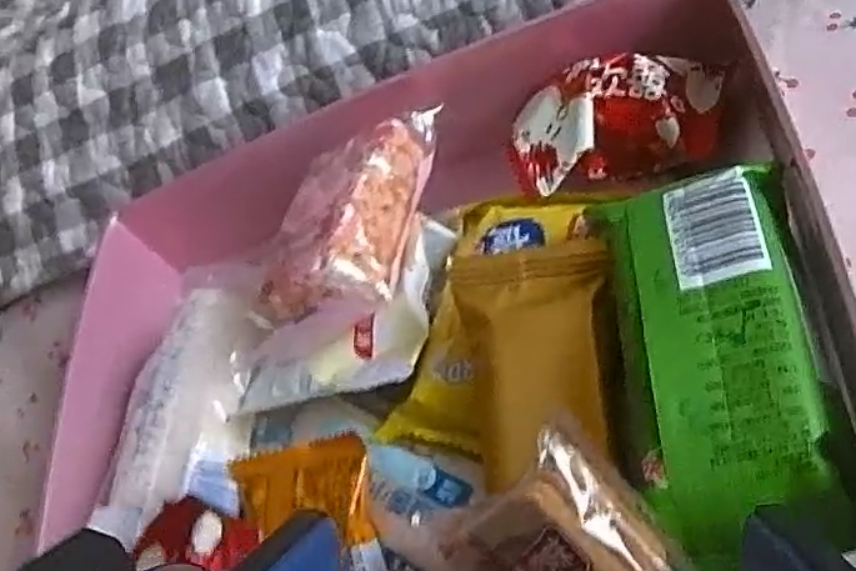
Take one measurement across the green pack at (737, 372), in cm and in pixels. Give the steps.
Physical size ≈ 4.6 cm
Edges: (617, 406), (814, 351)
Size in the image = √((814 − 617)² + (406 − 351)²) = 205 px
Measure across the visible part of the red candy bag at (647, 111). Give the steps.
Physical size ≈ 6.5 cm
Edges: (512, 137), (720, 98)
Size in the image = √((720 − 512)² + (137 − 98)²) = 212 px
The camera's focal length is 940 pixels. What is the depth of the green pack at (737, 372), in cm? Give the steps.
Depth = focal length × physical size ÷ size in the image = 940 × 4.6 ÷ 205 = 21.1 cm
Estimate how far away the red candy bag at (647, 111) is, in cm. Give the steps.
Depth = focal length × physical size ÷ size in the image = 940 × 6.5 ÷ 212 = 28.8 cm
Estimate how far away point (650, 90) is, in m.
0.271
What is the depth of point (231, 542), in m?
0.216
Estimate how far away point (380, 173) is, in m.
0.277
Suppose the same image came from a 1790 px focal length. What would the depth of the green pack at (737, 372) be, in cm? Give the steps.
Depth = focal length × physical size ÷ size in the image = 1790 × 4.6 ÷ 205 = 40.2 cm
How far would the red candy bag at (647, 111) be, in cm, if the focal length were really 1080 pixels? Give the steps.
Depth = focal length × physical size ÷ size in the image = 1080 × 6.5 ÷ 212 = 33.1 cm
